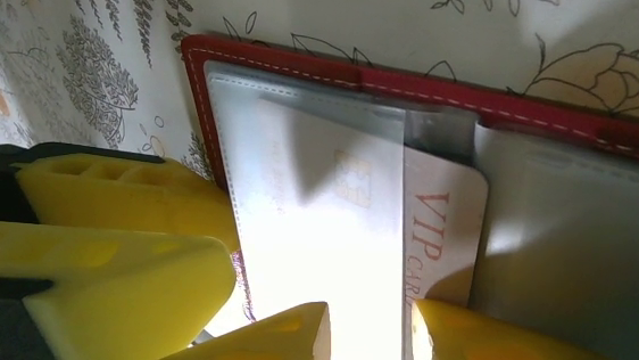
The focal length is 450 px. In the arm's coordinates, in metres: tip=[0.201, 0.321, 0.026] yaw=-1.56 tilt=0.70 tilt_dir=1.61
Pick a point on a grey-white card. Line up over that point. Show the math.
Grey-white card: pixel (330, 204)
Spot straight below the gripper: (397, 297)
Gap right in the picture ≈ -0.019 m
Gap up in the picture ≈ 0.017 m
Picture right, in the arm's axes = (cos(yaw), sin(yaw)) = (cos(-1.56), sin(-1.56)) = (0.011, -1.000)
Picture up, in the arm's axes = (-sin(yaw), cos(yaw)) = (1.000, 0.011)
Move = gap right × picture right + gap up × picture up = -0.019 × (0.011, -1.000) + 0.017 × (1.000, 0.011) = (0.017, 0.019) m
New position = tip + move = (0.201, 0.321) + (0.017, 0.019) = (0.218, 0.340) m
Length of the move = √(0.017² + 0.019²) = 0.025 m
Lined up before the move (within 0.02 m)? 0.025 ≥ 0.02, so no
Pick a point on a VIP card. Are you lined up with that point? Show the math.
VIP card: pixel (446, 221)
Spot straight below the gripper: (397, 297)
Gap right in the picture ≈ 0.010 m
Gap up in the picture ≈ 0.025 m
Picture right, in the arm's axes = (cos(yaw), sin(yaw)) = (cos(-1.56), sin(-1.56)) = (0.011, -1.000)
Picture up, in the arm's axes = (-sin(yaw), cos(yaw)) = (1.000, 0.011)
Move = gap right × picture right + gap up × picture up = 0.010 × (0.011, -1.000) + 0.025 × (1.000, 0.011) = (0.025, -0.010) m
New position = tip + move = (0.201, 0.321) + (0.025, -0.010) = (0.226, 0.311) m
Length of the move = √(0.025² + (-0.010)²) = 0.027 m
Lined up (within 0.02 m)? 0.027 ≥ 0.02, so no
